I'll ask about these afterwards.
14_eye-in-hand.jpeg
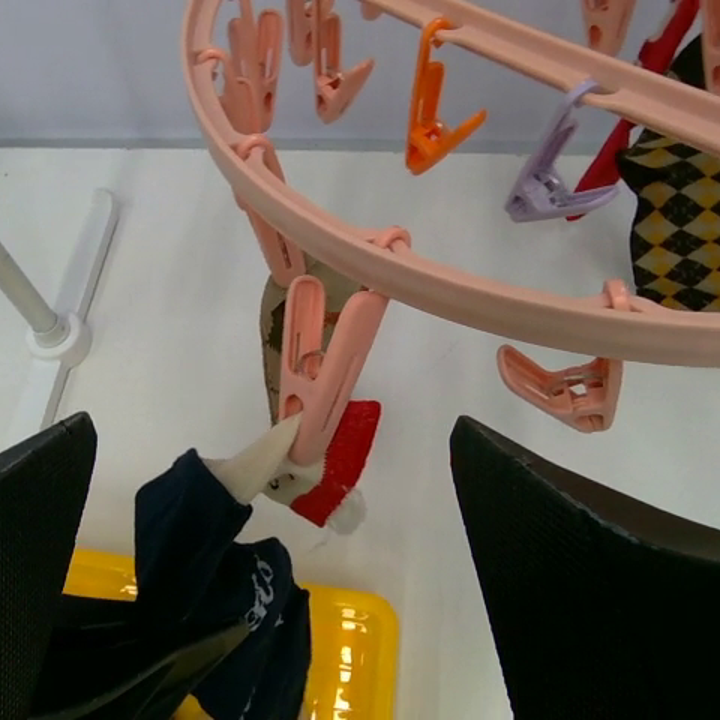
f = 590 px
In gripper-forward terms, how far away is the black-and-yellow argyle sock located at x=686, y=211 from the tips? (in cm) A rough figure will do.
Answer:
26 centimetres.
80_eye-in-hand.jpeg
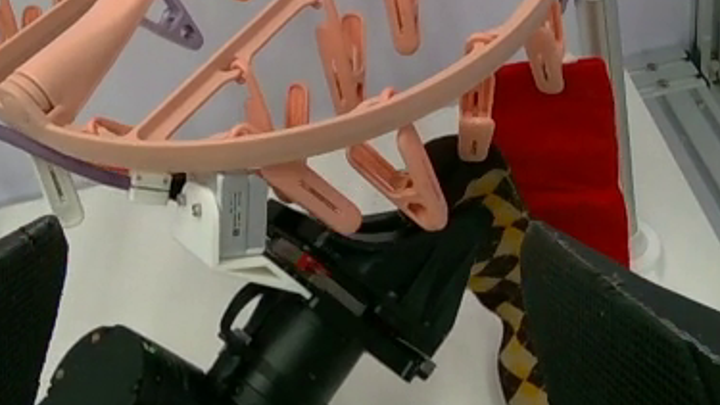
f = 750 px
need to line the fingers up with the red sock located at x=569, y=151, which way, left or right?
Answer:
Right, I think.
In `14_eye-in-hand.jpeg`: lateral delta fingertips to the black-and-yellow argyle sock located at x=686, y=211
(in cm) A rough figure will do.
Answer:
28 centimetres right, more or less.
